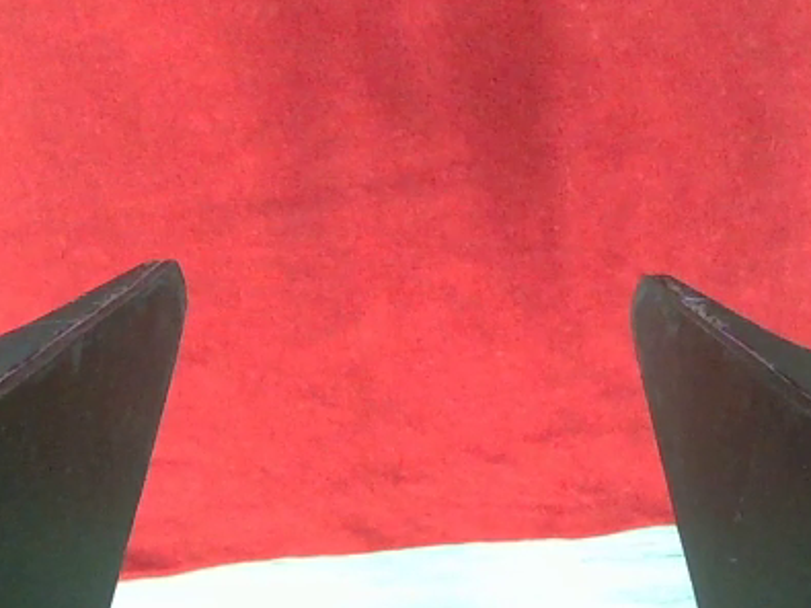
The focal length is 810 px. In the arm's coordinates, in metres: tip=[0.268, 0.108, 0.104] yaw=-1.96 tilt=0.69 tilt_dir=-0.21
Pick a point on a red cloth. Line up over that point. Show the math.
Red cloth: pixel (430, 19)
Where the gripper would land: (453, 196)
Gap right in the picture ≈ -0.007 m
Gap up in the picture ≈ 0.050 m
Picture right, in the arm's axes = (cos(yaw), sin(yaw)) = (cos(-1.96), sin(-1.96)) = (-0.379, -0.925)
Picture up, in the arm's axes = (-sin(yaw), cos(yaw)) = (0.925, -0.379)
Move = gap right · picture right + gap up · picture up = -0.007 · (-0.379, -0.925) + 0.050 · (0.925, -0.379) = (0.049, -0.012) m
New position = tip + move = (0.268, 0.108) + (0.049, -0.012) = (0.317, 0.096) m
Distance to move = √(0.049² + (-0.012)²) = 0.050 m
Already lined up (within 0.02 m)? 0.050 ≥ 0.02, so no
